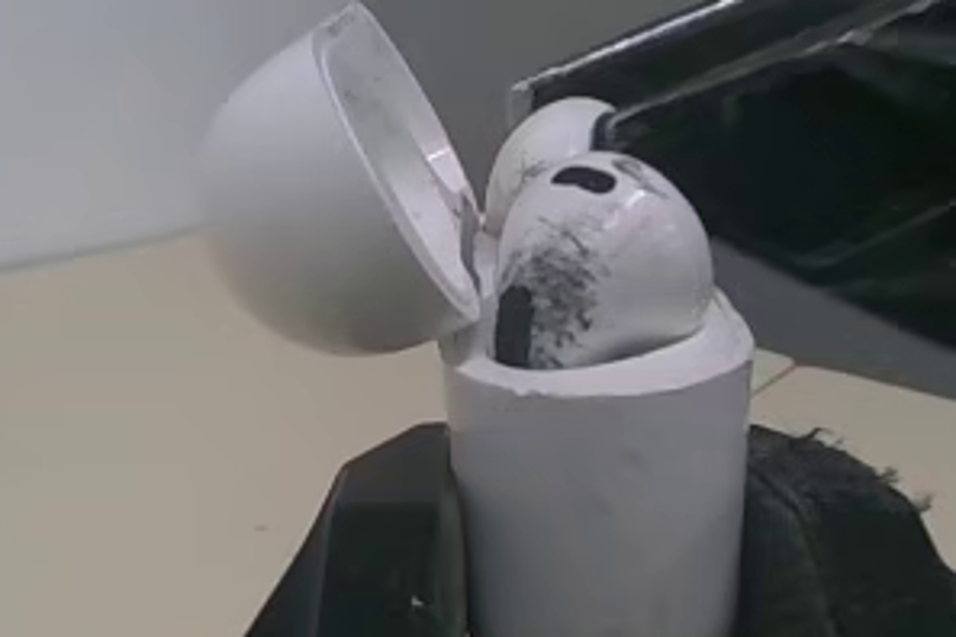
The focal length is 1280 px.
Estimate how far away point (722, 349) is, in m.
0.078
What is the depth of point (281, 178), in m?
0.077
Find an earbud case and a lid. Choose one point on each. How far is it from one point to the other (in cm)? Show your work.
Earbud case: pixel (581, 554), depth: about 7.7 cm
Lid: pixel (304, 184), depth: about 7.7 cm
Difference in the image plane: about 2.8 cm
Depth difference = 7.7 - 7.7 = 0.0 cm
Straight-line distance = sqrt(difference in the image plane^2 + depth difference^2) = sqrt(2.8^2 + 0.0^2) = 2.8 cm
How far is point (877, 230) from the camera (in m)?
0.090
